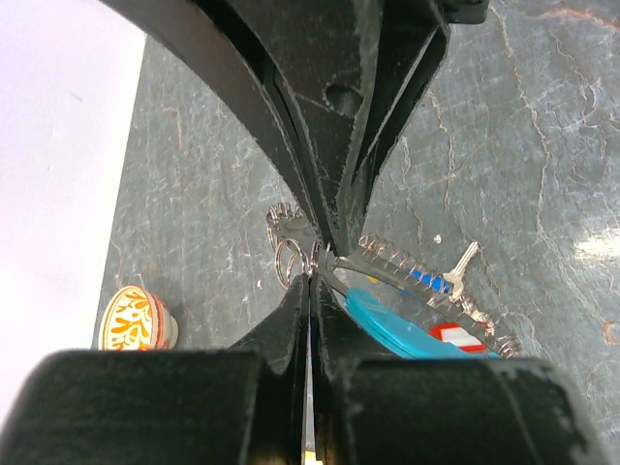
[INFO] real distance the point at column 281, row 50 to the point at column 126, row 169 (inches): 26.7
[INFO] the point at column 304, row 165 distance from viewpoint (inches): 4.1
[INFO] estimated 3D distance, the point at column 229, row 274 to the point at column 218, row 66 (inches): 15.6
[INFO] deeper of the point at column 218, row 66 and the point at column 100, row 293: point at column 100, row 293
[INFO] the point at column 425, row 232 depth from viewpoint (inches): 13.0
